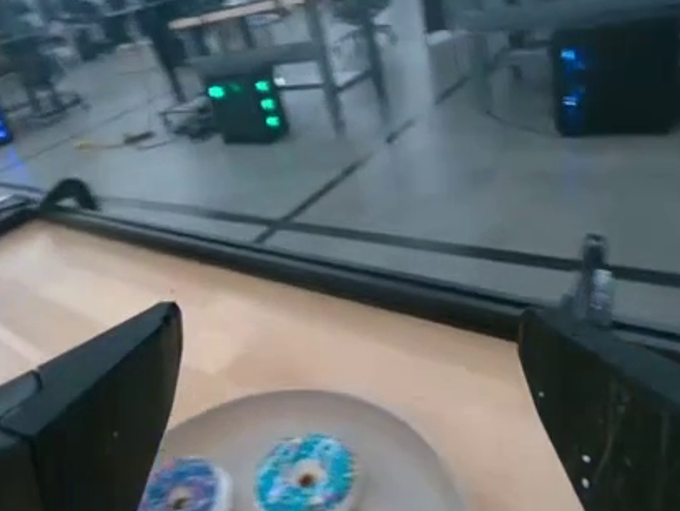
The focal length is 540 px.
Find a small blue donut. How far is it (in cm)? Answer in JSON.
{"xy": [308, 473], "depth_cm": 24.8}
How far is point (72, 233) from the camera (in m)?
0.65
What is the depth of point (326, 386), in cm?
31.9
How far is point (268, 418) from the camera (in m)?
0.29
